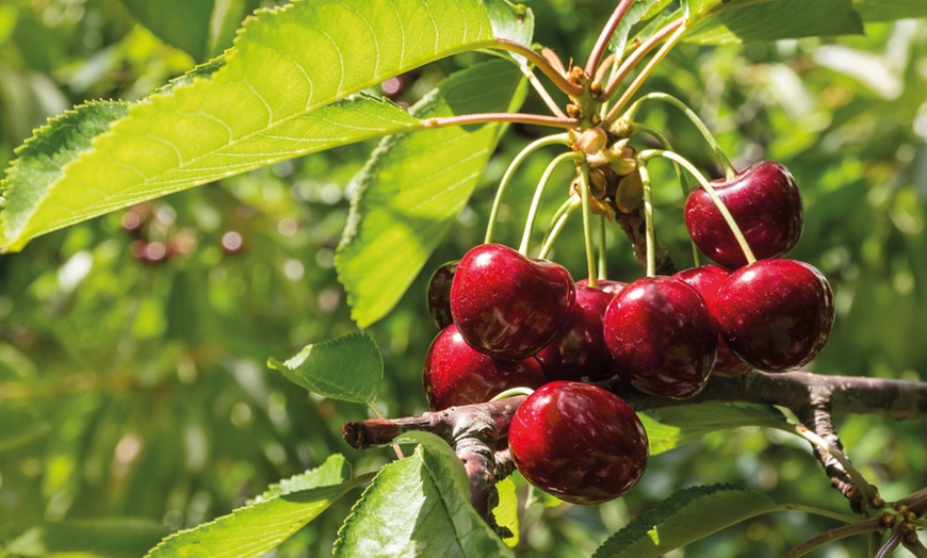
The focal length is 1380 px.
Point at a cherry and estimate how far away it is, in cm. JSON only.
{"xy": [578, 442], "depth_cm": 24.2}
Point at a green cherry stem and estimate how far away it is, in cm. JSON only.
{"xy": [678, 174], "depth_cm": 31.1}
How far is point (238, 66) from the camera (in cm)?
23.1
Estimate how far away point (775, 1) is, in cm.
31.8
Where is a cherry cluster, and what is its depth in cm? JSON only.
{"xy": [625, 333], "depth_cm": 25.6}
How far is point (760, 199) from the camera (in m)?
0.279
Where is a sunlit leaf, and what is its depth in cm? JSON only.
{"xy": [337, 368], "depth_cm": 26.4}
